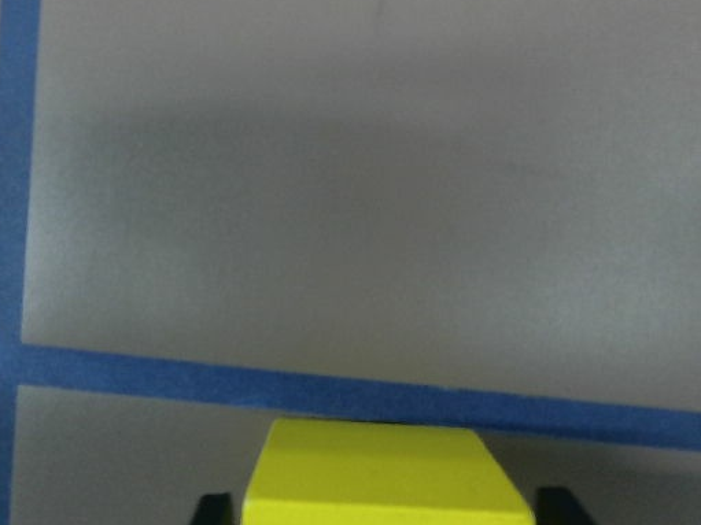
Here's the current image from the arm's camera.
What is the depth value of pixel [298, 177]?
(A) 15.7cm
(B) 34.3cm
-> (A) 15.7cm
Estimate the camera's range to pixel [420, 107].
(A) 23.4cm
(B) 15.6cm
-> (B) 15.6cm
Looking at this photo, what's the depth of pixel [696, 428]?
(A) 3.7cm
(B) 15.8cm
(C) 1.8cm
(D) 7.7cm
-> (B) 15.8cm
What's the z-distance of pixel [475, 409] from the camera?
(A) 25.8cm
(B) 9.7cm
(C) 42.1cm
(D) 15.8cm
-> (D) 15.8cm
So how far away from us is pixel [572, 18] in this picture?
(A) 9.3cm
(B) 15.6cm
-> (B) 15.6cm
